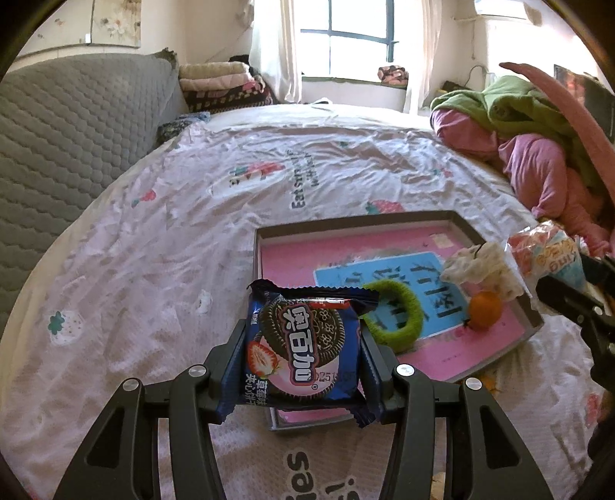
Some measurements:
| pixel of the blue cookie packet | (303, 346) |
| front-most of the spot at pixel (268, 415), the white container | Not in this picture |
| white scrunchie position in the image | (480, 265) |
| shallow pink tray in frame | Y |
